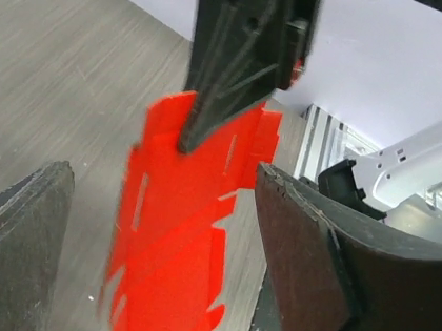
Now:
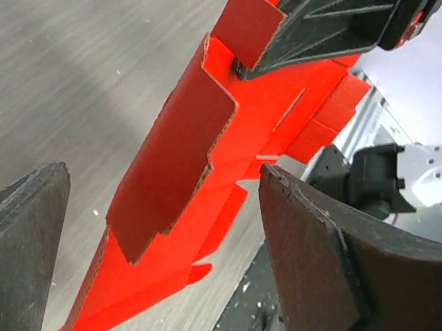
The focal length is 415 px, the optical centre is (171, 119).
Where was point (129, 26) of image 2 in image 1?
[87, 122]
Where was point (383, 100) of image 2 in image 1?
[341, 125]
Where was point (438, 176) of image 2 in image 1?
[389, 177]
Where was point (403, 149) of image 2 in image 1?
[355, 162]
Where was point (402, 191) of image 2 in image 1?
[365, 200]
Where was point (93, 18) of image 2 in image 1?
[52, 123]
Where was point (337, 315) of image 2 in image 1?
on the gripper
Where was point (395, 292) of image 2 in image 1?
on the gripper
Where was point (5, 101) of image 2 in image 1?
out of view
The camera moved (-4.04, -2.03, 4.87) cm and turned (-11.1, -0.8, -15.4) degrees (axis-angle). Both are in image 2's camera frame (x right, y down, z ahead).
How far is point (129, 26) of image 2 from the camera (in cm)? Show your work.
Same point in image 1: (87, 122)
Lens distortion: small
With the camera's turn undone = (87, 122) rotated by (11.1, 0.8, 15.4) degrees = (104, 19)
Disparity in x = 104 - 129 = -25 px
Pixels from centre = 104 - 171 = -67 px
Depth = (focal length * move right - pixels from centre * move ahead) / disparity = (415 * (-4.04) - (-67) * 4.87) / (-25) = (-1676.6 - (-326.29)) / (-25) = -1350.31 / (-25) = 54.0 cm
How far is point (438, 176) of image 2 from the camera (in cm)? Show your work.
Same point in image 1: (389, 177)
Lens distortion: small
With the camera's turn undone = (389, 177) rotated by (11.1, 0.8, 15.4) degrees = (379, 153)
Disparity in x = 379 - 438 = -59 px
Pixels from centre = 379 - 171 = 208 px
Depth = (focal length * move right - pixels from centre * move ahead) / disparity = (415 * (-4.04) - 208 * 4.87) / (-59) = (-1676.6 - 1012.96) / (-59) = -2689.56 / (-59) = 45.6 cm
